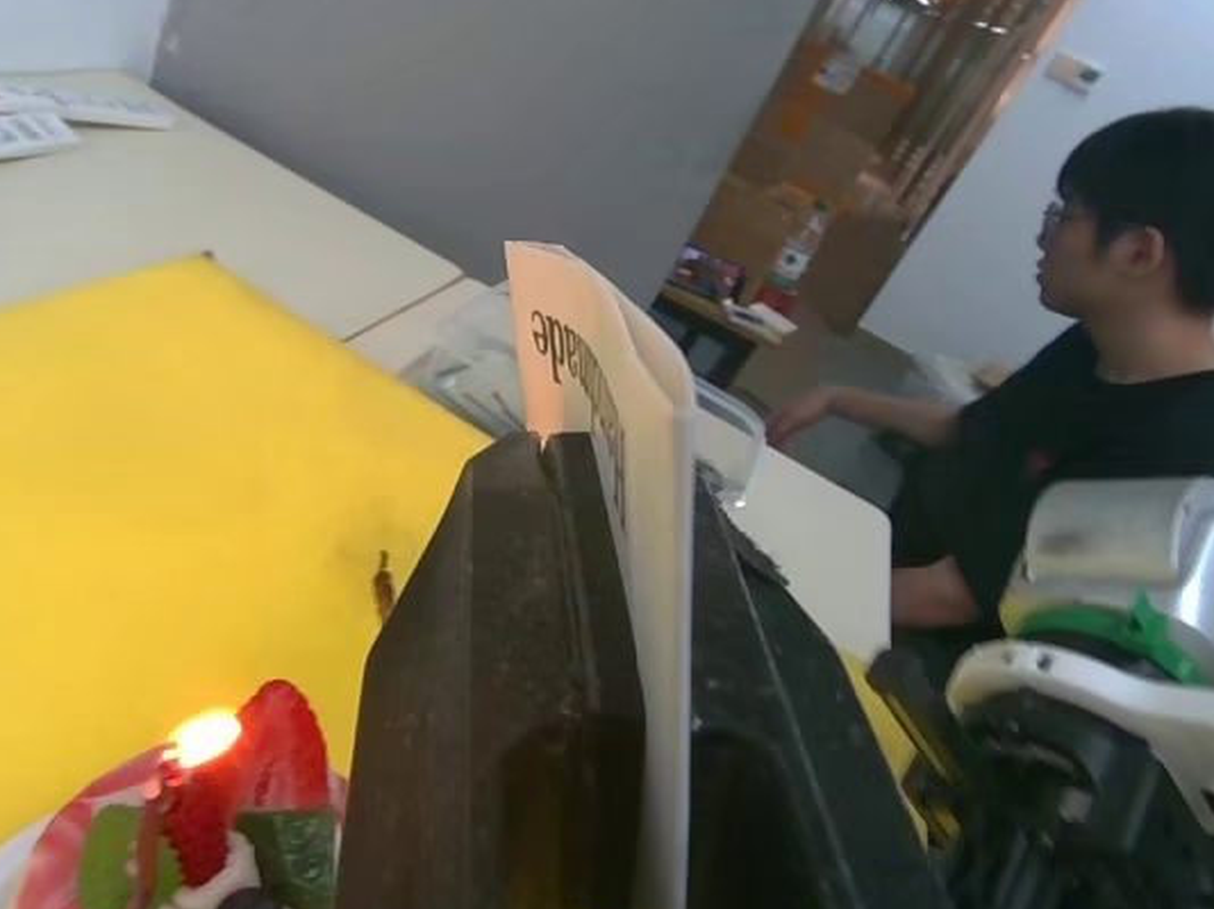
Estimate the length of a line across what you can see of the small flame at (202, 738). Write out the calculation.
Physical size ≈ 1.5 cm
Endpoints: (175, 752), (236, 721)
Size in the image = √((236 - 175)² + (752 - 721)²) = 68 px
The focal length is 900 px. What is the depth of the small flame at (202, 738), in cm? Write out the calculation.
Distance = focal length · physical size / size in the image = 900 · 1.5 / 68 = 19.9 cm
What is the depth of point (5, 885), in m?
0.21
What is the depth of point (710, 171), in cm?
82.9
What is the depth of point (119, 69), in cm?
83.2
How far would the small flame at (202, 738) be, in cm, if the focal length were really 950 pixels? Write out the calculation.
Distance = focal length · physical size / size in the image = 950 · 1.5 / 68 = 21.0 cm
